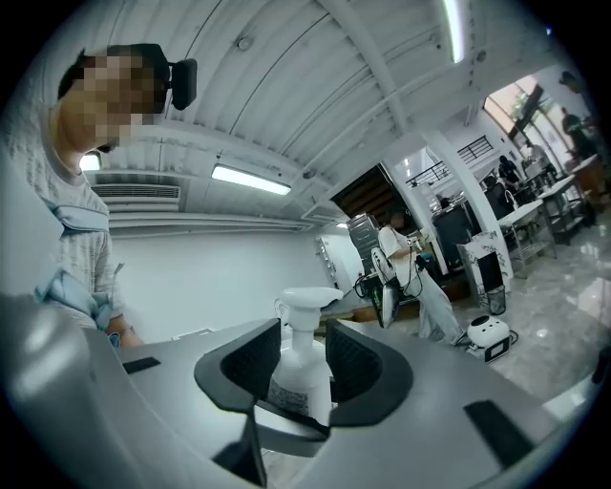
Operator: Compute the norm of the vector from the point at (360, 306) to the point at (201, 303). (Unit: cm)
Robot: about 285.0 centimeters
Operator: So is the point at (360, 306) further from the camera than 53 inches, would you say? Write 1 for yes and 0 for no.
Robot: 1
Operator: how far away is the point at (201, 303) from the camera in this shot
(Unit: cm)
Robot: about 186.0 centimeters
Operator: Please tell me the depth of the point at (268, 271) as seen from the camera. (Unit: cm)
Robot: about 291.1 centimeters
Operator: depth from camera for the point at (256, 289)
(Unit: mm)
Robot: about 2558 millimeters
